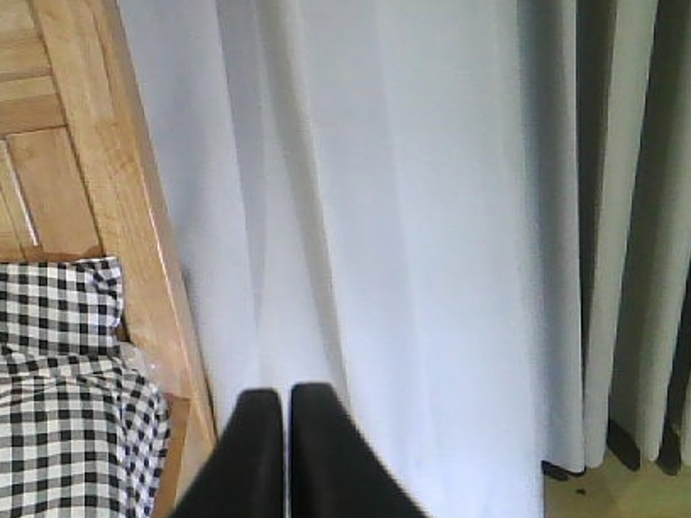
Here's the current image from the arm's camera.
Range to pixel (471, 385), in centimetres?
104.7 centimetres.
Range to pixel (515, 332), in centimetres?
102.1 centimetres.
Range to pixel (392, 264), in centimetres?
97.5 centimetres.
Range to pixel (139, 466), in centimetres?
78.0 centimetres.
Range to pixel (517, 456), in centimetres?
109.0 centimetres.
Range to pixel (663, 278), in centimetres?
116.5 centimetres.
